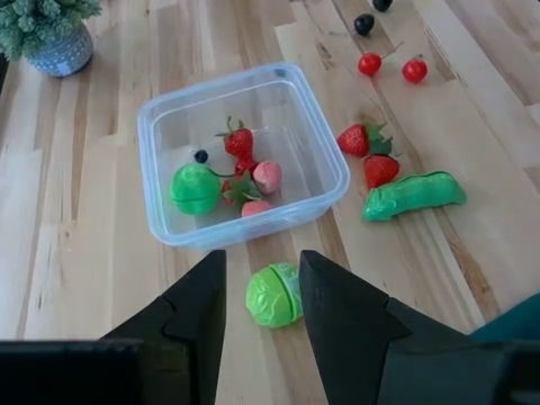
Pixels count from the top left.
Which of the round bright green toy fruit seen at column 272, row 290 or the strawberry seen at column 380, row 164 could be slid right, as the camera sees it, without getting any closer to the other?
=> the strawberry
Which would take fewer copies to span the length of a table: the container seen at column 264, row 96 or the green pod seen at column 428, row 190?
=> the container
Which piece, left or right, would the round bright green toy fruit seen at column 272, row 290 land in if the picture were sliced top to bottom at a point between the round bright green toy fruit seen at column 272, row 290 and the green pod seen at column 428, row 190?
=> left
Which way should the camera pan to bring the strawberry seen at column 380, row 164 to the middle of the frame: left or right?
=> right
